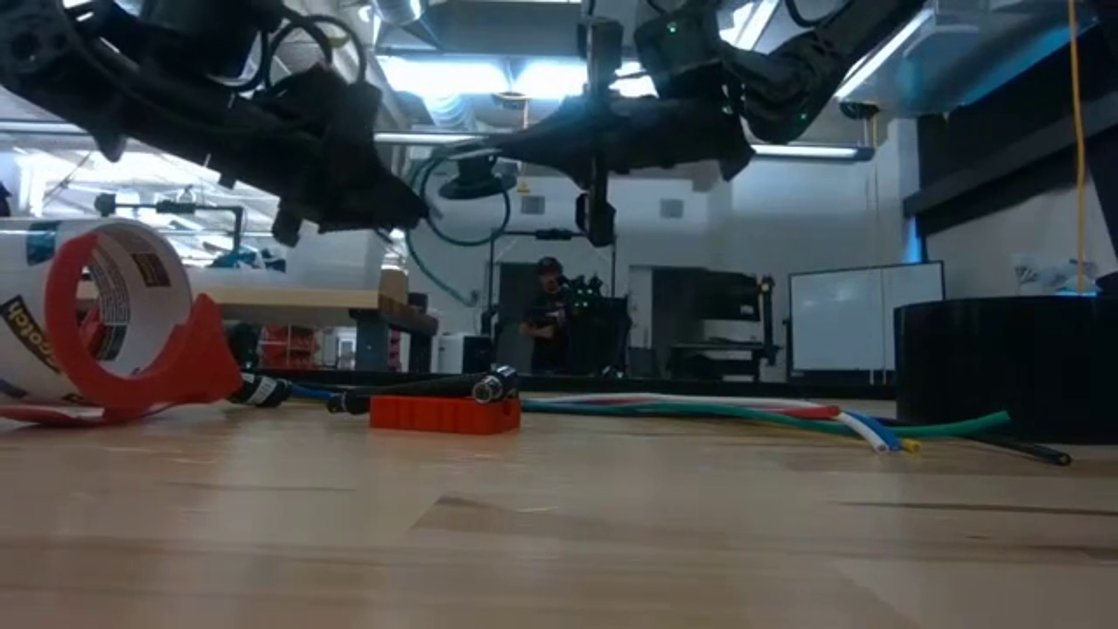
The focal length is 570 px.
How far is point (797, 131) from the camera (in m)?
0.49
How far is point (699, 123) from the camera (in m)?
0.47
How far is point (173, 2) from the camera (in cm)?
36.4
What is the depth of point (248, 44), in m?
0.40
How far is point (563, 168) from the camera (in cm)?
46.2
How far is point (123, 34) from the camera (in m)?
0.37
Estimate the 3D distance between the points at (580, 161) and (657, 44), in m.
0.14
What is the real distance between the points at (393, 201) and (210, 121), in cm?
12.9
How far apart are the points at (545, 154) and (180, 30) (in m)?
0.26
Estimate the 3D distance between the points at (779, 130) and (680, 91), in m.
0.09
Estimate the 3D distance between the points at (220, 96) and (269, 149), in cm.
4.3
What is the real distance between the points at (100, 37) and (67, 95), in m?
0.04
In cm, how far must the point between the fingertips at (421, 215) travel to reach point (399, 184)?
3.7
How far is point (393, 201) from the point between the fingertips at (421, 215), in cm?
3.8
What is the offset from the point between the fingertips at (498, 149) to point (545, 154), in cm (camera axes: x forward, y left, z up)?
-0.5, -3.8, -0.6
